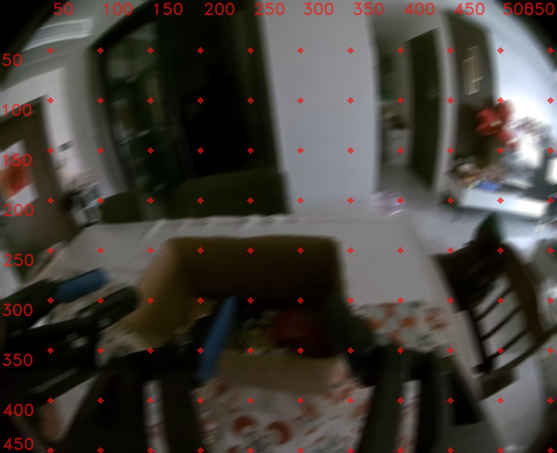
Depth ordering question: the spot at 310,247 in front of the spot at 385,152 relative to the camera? yes
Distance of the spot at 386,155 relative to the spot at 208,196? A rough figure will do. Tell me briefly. A string stretched from the spot at 208,196 to the spot at 386,155 would measure 3190 millimetres.
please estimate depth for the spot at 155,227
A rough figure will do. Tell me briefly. From the lens, the spot at 155,227 is about 637 millimetres away.
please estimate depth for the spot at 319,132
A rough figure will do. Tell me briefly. The spot at 319,132 appears at a camera distance of 1107 millimetres.
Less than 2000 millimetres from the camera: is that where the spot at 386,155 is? no
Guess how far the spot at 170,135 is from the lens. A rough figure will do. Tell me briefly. The distance from the camera to the spot at 170,135 is 1307 millimetres.
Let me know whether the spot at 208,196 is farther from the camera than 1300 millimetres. no
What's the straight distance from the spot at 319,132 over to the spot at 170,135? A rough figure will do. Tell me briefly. The straight-line distance between the spot at 319,132 and the spot at 170,135 is 1072 millimetres.
